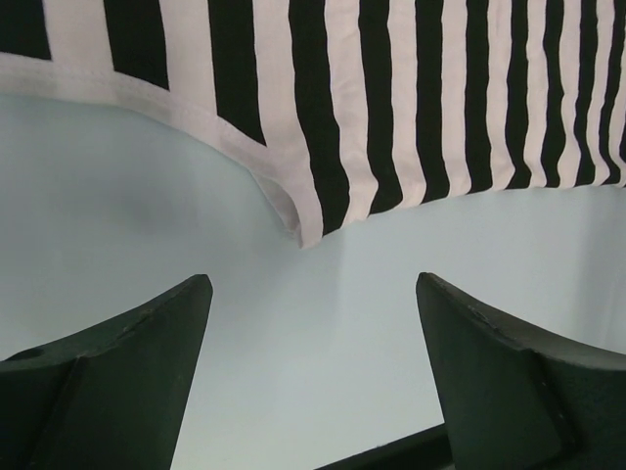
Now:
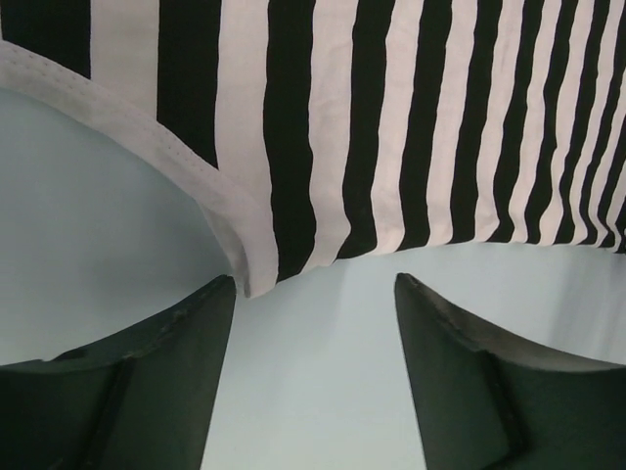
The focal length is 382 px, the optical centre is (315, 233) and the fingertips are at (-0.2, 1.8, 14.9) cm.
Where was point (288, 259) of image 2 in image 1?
[330, 214]
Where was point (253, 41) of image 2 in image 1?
[281, 43]
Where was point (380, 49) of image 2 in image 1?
[383, 33]
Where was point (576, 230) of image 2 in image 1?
[597, 171]
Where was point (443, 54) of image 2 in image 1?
[440, 27]
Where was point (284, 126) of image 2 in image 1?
[312, 107]
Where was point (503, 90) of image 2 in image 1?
[501, 50]
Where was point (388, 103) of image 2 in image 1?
[397, 76]
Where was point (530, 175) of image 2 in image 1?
[541, 124]
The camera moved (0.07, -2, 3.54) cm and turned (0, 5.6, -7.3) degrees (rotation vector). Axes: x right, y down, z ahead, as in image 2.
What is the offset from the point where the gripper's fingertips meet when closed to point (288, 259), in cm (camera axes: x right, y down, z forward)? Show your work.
Match in image 1: (330, 214)
Lens distortion: small
Without the rotation = (330, 214) rotated by (0, -5.6, 7.3) degrees = (295, 214)
Shift in y = 214 − 259 = -45 px
Pixels from centre = 214 − 233 = -19 px
Depth = (focal length × move down − pixels from centre × move ahead) ÷ shift = (382 × (-2) − (-19) × 3.54) ÷ (-45) = (-764 − (-67.26)) ÷ (-45) = -696.74 ÷ (-45) = 15.5 cm
Right of the camera = (x − centre x) × depth ÷ focal length = (288 − 315) × 15.5 ÷ 382 = -1.1 cm
Down from the camera = (y − centre y) × depth ÷ focal length = (259 − 233) × 15.5 ÷ 382 = 1.1 cm
Offset = (right, down, depth) − fingertips = (-1.1, 1.1, 15.5) − (-0.2, 1.8, 14.9) = (-0.9, -0.7, 0.6) cm
Would closing now pinch that exact spot? maybe
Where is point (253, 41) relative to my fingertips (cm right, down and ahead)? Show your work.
Match in image 1: (281, 43)
Lens distortion: small
Without the rotation = (281, 43) rotated by (0, -5.6, 7.3) degrees = (268, 36)
Shift in x = 268 − 253 = 15 px
Pixels from centre = 268 − 315 = -47 px
Depth = (focal length × move right − pixels from centre × move ahead) ÷ shift = (382 × 0.07 − (-47) × 3.54) ÷ 15 = (26.74 − (-166.38)) ÷ 15 = 193.12 ÷ 15 = 12.9 cm
Right of the camera = (x − centre x) × depth ÷ focal length = (253 − 315) × 12.9 ÷ 382 = -2.1 cm
Down from the camera = (y − centre y) × depth ÷ focal length = (41 − 233) × 12.9 ÷ 382 = -6.5 cm
Offset = (right, down, depth) − fingertips = (-2.1, -6.5, 12.9) − (-0.2, 1.8, 14.9) = (-1.9, -8.3, -2.0) cm
Would closing now pinch that exact spot? no
